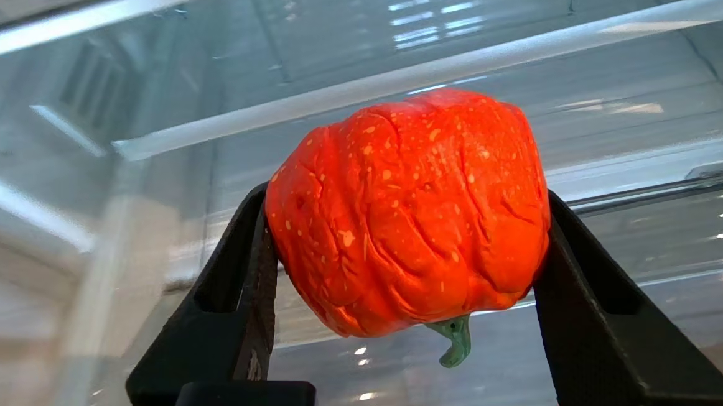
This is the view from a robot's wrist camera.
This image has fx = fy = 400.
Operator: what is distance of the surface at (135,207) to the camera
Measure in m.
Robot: ~0.308 metres
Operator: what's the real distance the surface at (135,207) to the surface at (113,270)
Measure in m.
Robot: ~0.056 metres
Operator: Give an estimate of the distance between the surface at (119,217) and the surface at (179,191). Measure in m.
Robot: ~0.046 metres
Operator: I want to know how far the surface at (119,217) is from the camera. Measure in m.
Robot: ~0.304 metres
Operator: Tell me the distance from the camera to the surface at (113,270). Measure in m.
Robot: ~0.317 metres
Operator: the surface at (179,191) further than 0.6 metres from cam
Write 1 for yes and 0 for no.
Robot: 0
